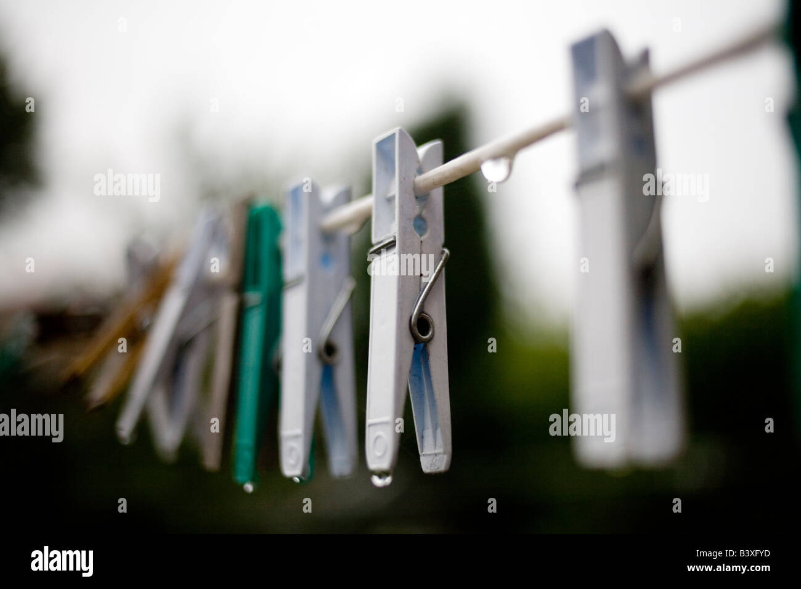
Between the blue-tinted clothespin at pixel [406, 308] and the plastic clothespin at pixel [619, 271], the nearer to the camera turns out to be the plastic clothespin.
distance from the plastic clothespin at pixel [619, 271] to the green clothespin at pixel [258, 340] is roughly 12.2cm
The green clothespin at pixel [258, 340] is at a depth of 27.4cm.
